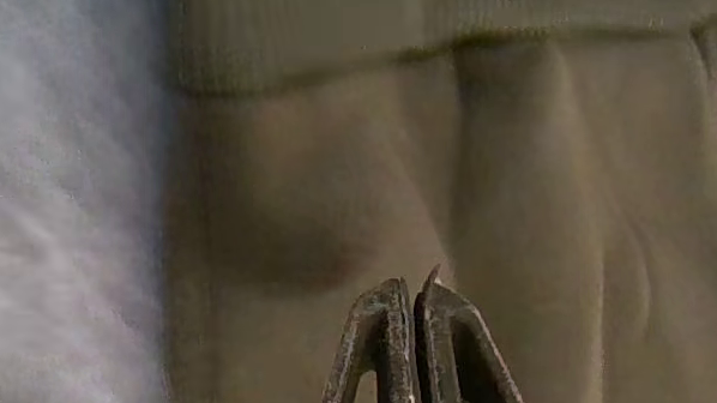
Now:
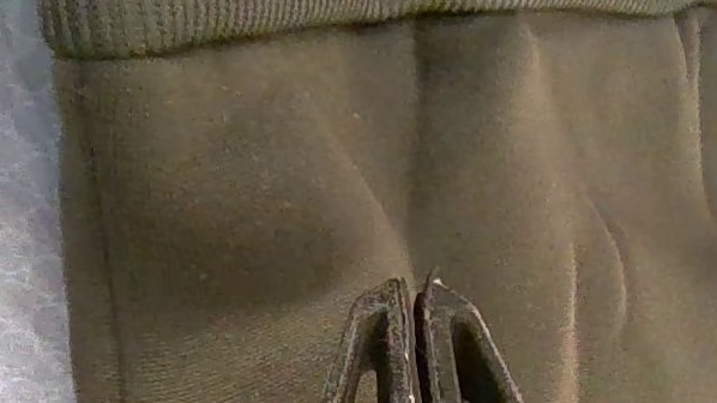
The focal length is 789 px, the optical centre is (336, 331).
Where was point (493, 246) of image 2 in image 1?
[537, 252]
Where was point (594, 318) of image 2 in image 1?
[627, 320]
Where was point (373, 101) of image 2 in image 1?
[432, 117]
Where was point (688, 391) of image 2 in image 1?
[714, 390]
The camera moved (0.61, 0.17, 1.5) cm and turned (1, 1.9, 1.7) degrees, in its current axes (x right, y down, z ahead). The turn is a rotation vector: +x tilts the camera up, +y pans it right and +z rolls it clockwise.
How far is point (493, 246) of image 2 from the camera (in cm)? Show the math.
Same point in image 1: (537, 252)
Lens distortion: small
Corrected for the turn = (537, 252) rotated by (-1, -1.9, -1.7) degrees = (507, 261)
Parallax in y = 261 − 246 = 15 px
Pixels from centre = 261 − 331 = -70 px
Depth = (focal length × move down − pixels from centre × move ahead) ÷ parallax = (789 × 0.17 − (-70) × 1.5) ÷ 15 = (134.13 − (-105)) ÷ 15 = 239.13 ÷ 15 = 15.9 cm
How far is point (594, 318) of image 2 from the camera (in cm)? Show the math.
Same point in image 1: (627, 320)
Lens distortion: small
Corrected for the turn = (627, 320) rotated by (-1, -1.9, -1.7) degrees = (597, 326)
Parallax in y = 326 − 318 = 8 px, too small to triangulate
Depth by eye ≈ 18.0 cm
